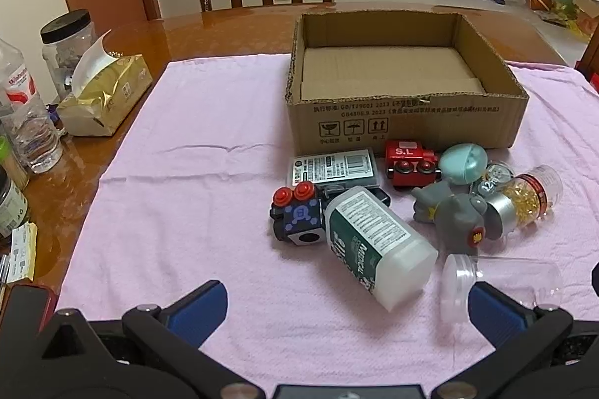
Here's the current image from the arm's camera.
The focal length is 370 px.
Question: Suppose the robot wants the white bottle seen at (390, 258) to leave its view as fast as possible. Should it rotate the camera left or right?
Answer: Left

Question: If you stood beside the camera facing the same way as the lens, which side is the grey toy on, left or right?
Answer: Right

